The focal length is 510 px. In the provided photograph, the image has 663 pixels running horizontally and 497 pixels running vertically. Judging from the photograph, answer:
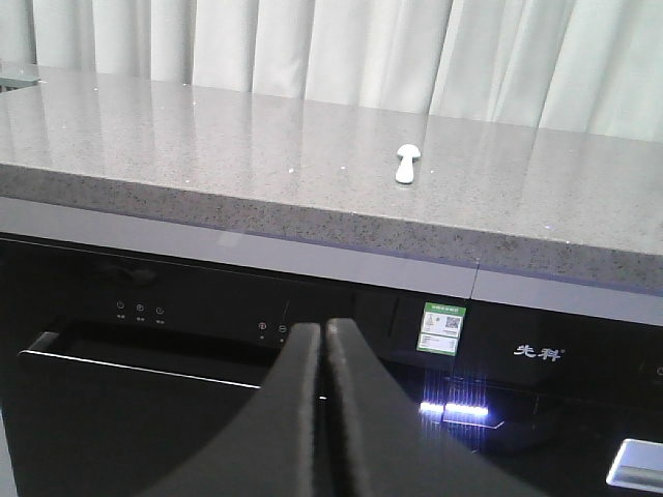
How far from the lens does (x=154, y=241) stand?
0.59 meters

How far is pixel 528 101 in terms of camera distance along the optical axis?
108.5 centimetres

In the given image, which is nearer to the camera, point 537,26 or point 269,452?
point 269,452

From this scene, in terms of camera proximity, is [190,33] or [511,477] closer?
[511,477]

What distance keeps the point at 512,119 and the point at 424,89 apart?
196 mm

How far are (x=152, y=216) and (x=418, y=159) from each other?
0.39 meters

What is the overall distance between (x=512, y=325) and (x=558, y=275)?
8.1cm

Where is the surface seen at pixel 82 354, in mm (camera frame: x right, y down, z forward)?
(-289, 158, 642)

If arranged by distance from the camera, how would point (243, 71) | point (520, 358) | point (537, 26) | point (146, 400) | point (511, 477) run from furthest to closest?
point (243, 71) → point (537, 26) → point (146, 400) → point (520, 358) → point (511, 477)

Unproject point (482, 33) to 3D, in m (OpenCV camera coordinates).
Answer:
(0.333, -0.391, 1.050)

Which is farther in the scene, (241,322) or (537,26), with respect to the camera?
(537,26)

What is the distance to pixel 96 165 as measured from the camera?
0.60m

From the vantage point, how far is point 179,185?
1.847ft

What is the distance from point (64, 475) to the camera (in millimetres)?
747

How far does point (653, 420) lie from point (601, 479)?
0.11 metres

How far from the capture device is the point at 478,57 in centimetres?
106.8

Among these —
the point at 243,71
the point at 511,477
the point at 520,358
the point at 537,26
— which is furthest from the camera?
the point at 243,71

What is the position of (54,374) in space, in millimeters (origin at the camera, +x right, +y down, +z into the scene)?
(-338, 190, 672)

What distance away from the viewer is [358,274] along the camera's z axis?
57.7 cm

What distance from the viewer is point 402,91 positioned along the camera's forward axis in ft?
3.64

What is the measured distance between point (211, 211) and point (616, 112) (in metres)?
0.93

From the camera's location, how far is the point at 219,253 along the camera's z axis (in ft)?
1.93

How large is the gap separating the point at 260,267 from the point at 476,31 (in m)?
0.74
